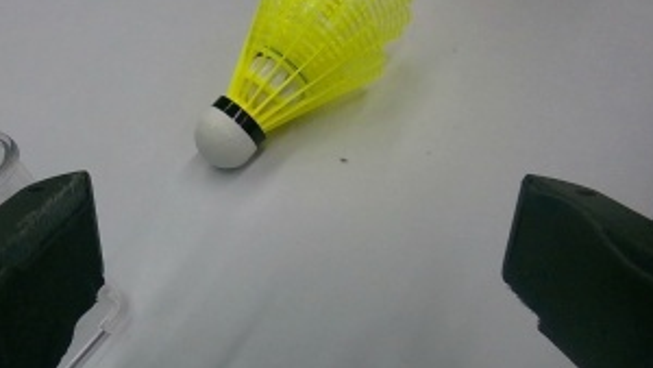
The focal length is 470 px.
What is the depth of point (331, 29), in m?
0.196
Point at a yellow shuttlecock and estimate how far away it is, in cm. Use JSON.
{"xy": [336, 1], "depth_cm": 19.4}
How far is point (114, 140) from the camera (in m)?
0.235
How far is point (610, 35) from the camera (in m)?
0.224
